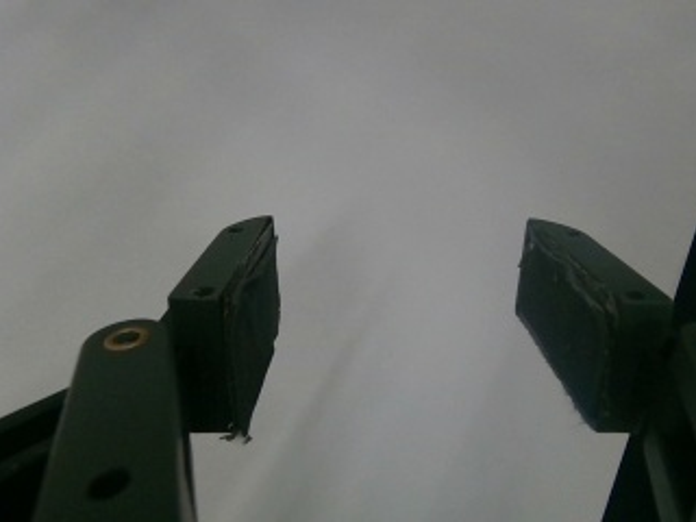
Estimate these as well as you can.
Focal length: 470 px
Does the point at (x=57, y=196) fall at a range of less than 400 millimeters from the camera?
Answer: Yes
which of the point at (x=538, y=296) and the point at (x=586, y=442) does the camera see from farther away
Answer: point at (x=586, y=442)
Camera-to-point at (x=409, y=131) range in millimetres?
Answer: 218
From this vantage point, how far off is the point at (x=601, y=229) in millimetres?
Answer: 211
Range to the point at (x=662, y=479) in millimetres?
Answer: 70
